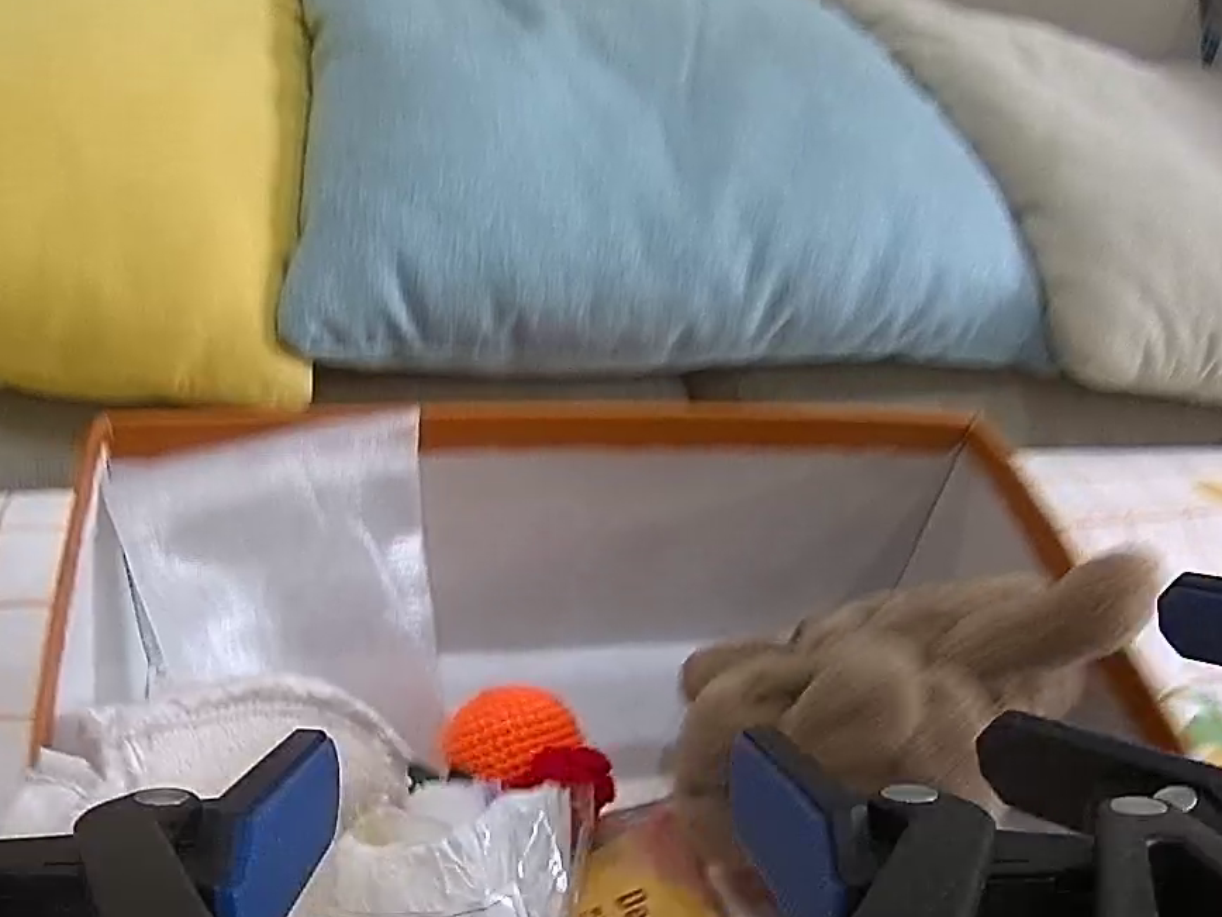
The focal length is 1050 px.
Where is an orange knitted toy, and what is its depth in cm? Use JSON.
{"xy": [514, 726], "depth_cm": 29.1}
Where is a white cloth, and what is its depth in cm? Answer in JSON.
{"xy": [220, 730], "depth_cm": 24.7}
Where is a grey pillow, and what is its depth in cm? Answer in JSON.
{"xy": [1177, 209], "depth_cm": 55.7}
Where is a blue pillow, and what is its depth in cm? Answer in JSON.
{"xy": [613, 151], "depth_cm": 48.7}
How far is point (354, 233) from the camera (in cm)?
44.3
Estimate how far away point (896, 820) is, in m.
0.098
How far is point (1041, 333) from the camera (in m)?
0.543
